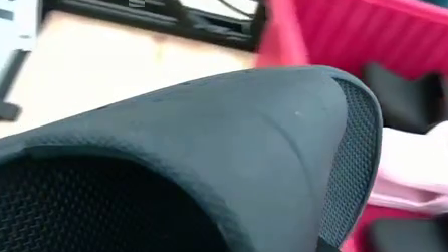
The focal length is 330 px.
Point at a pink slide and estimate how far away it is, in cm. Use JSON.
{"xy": [445, 172], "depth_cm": 43.8}
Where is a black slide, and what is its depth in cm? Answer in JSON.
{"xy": [443, 248], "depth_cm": 45.7}
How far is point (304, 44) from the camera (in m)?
0.471
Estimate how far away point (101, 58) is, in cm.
50.4
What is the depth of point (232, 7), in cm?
62.0
